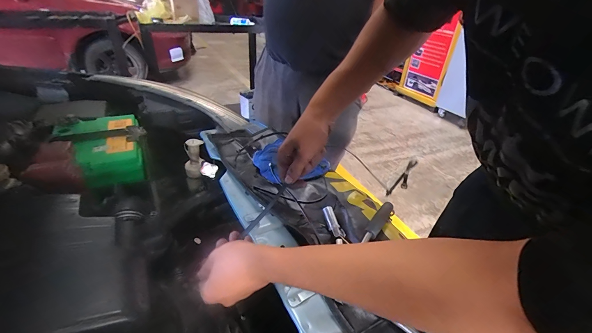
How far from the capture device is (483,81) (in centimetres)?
26.6

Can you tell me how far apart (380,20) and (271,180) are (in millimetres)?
386

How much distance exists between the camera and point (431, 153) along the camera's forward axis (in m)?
2.300

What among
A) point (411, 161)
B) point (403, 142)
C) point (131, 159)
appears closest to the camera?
point (131, 159)

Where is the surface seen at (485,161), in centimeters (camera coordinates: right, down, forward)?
(19.1, -0.5, 27.8)

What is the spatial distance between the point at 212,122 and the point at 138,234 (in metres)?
0.546

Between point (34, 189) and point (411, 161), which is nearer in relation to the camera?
point (34, 189)

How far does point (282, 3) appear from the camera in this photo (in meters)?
0.955

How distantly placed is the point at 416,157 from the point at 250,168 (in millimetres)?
2014

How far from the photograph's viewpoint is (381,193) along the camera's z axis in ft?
6.029

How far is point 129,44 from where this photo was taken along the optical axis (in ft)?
6.878

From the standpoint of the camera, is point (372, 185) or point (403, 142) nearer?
point (372, 185)

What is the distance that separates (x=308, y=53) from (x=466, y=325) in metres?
1.003

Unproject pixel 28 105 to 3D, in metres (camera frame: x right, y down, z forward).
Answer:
(-0.786, -0.180, 0.806)

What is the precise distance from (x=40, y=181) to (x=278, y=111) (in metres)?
0.936

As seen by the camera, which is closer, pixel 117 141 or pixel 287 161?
pixel 287 161

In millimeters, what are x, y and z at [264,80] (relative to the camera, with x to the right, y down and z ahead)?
(-145, -391, 1250)

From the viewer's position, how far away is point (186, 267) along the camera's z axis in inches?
22.72

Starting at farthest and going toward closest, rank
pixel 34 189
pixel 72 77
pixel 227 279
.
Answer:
pixel 72 77, pixel 34 189, pixel 227 279

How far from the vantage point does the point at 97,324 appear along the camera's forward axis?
0.282 m

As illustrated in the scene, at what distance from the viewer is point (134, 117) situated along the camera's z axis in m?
0.701

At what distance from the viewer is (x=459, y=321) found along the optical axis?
0.193 m

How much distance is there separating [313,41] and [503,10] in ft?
2.851
